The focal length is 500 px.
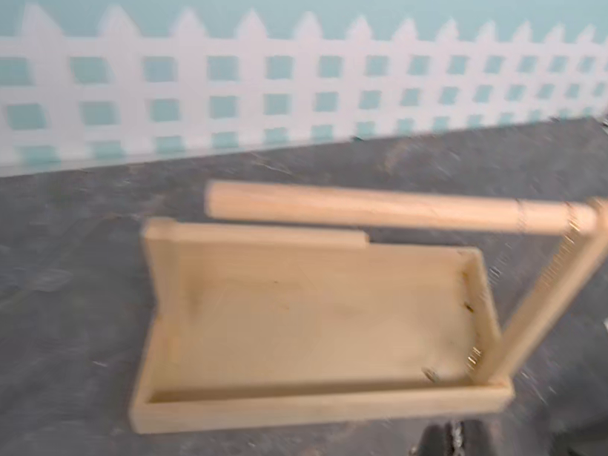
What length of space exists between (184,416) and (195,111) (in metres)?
0.322

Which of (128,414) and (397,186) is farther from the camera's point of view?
(397,186)

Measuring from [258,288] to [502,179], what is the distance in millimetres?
351

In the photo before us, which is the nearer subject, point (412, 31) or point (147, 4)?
point (147, 4)

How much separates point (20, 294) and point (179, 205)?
0.146 metres

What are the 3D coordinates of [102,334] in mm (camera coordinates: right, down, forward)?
(-157, 80, 492)

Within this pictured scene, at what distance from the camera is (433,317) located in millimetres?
508

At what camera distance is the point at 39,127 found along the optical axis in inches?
23.43

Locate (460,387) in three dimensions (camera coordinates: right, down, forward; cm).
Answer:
(14.9, 14.2, 46.6)

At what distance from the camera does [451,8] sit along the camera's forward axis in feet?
1.883

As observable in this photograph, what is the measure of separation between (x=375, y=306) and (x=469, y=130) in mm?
323

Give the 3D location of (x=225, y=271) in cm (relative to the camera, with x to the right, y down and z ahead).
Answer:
(-6.7, 3.7, 52.2)

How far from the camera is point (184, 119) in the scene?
622mm

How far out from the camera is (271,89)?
0.614 meters

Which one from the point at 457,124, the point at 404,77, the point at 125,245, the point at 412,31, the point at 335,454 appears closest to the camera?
the point at 335,454

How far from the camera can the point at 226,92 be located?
1.981ft

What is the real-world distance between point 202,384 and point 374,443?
151 mm

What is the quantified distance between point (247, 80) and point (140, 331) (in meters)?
0.271

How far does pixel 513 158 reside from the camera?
66.9cm

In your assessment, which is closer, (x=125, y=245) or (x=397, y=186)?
(x=125, y=245)

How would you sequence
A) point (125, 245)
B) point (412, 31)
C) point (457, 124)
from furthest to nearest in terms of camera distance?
point (457, 124), point (412, 31), point (125, 245)

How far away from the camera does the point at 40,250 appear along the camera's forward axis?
0.539m

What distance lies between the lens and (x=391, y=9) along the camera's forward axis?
0.563m
